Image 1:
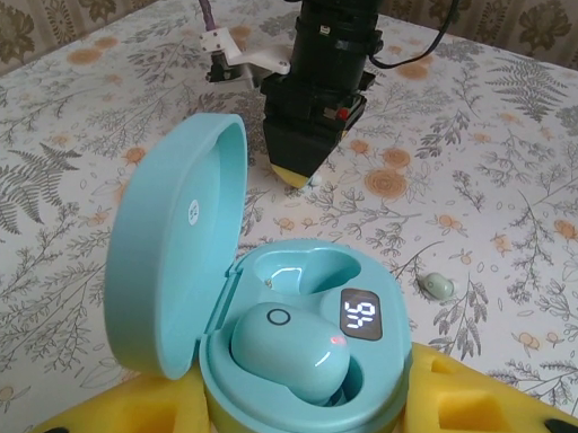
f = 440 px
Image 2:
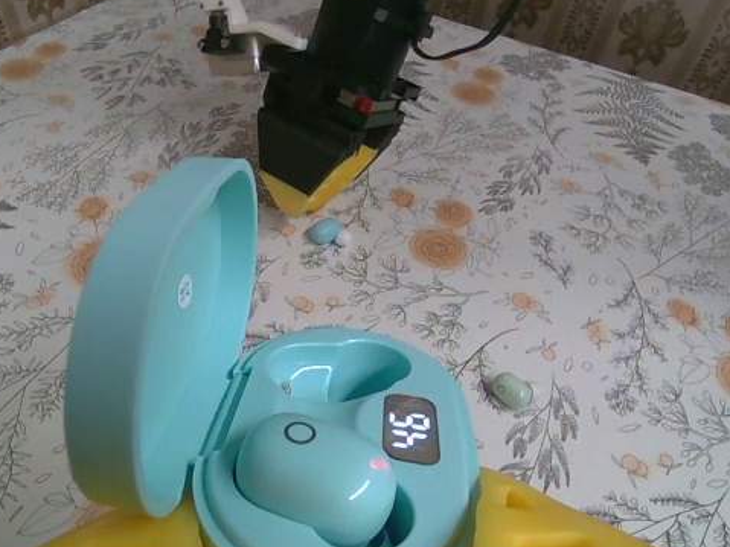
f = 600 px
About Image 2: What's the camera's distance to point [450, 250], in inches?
16.3
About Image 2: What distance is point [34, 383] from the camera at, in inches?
11.9
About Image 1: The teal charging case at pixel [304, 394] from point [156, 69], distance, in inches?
20.9
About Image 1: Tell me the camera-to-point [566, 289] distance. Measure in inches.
13.4
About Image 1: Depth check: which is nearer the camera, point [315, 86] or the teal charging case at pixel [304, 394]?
teal charging case at pixel [304, 394]
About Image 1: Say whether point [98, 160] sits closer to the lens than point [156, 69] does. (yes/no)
Yes
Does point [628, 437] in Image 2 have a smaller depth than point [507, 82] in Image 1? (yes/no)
Yes
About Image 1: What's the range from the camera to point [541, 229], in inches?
15.0
